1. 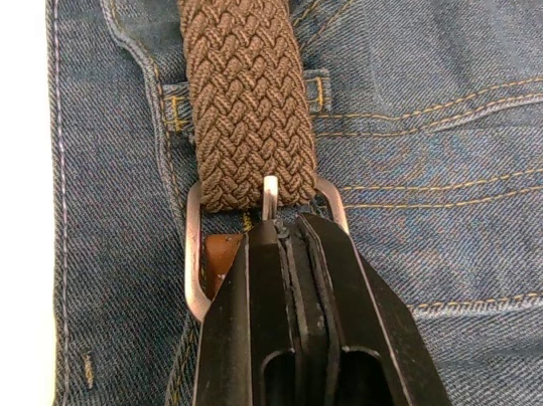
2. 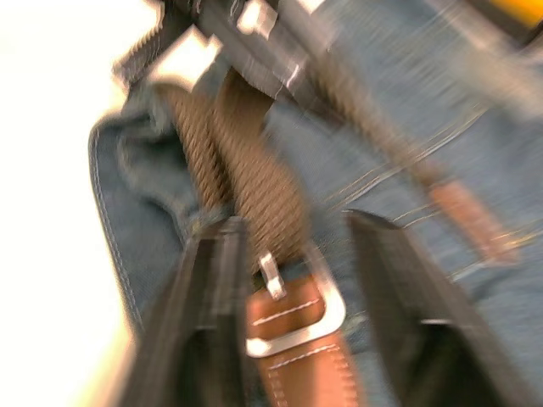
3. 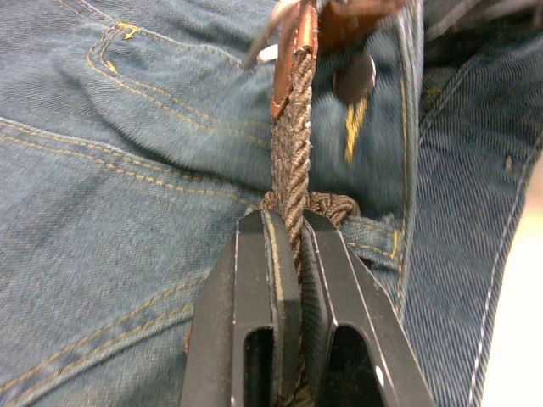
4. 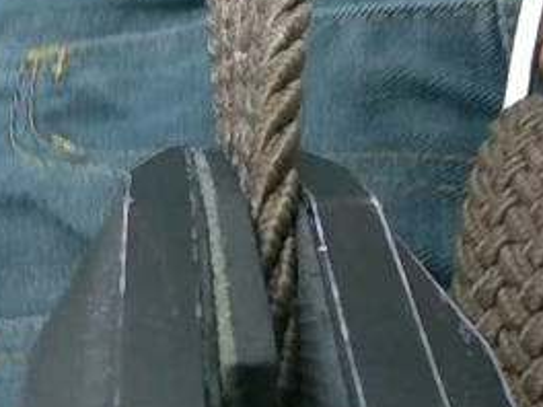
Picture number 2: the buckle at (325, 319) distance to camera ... 13.4 centimetres
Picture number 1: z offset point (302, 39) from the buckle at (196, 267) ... 3.8 centimetres
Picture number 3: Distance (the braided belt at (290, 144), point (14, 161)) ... 14.0 centimetres
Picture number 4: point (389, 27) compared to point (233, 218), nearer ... point (233, 218)
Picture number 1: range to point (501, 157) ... 14.2 centimetres
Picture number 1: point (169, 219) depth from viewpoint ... 11.4 centimetres
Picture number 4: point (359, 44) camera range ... 19.1 centimetres
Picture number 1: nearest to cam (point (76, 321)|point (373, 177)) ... point (76, 321)
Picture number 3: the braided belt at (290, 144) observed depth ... 8.7 centimetres
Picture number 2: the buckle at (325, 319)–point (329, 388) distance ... 2.5 centimetres
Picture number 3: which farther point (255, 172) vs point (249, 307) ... point (255, 172)
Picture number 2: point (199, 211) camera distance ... 15.6 centimetres
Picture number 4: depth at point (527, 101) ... 13.7 centimetres
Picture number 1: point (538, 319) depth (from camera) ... 12.0 centimetres
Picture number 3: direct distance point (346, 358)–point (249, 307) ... 1.9 centimetres
